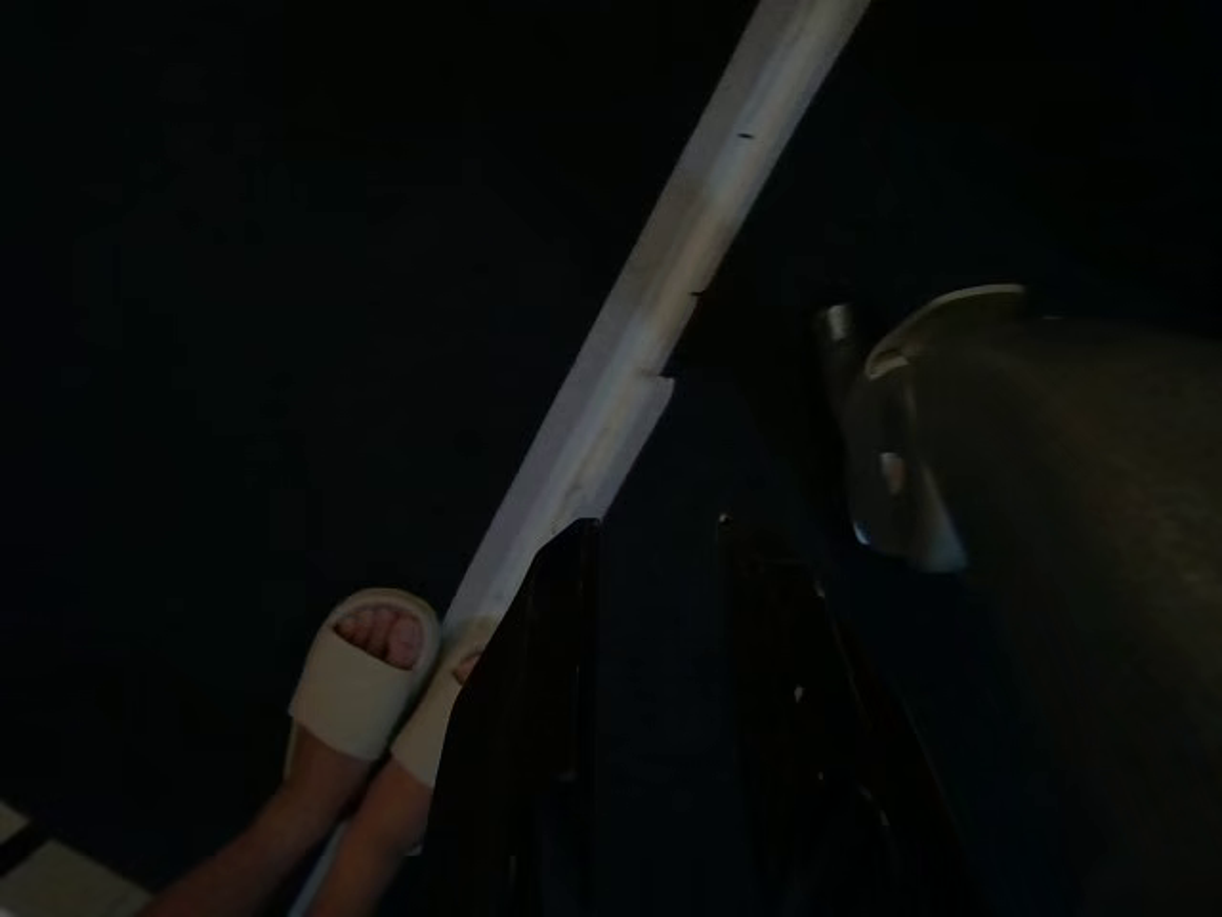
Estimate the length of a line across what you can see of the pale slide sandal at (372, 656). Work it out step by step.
Physical span ≈ 14.5 cm
Endpoints: (328, 745), (404, 593)
Span in the image = √((404 − 328)² + (745 − 593)²) = 170 px
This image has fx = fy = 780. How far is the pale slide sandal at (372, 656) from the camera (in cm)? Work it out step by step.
Depth = focal length × physical span ÷ span in the image = 780 × 14.5 ÷ 170 = 66.5 cm
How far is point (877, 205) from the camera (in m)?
0.564
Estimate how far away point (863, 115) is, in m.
0.550
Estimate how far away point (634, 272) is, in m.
0.620
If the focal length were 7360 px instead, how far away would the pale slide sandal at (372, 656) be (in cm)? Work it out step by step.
Depth = focal length × physical span ÷ span in the image = 7360 × 14.5 ÷ 170 = 627.8 cm
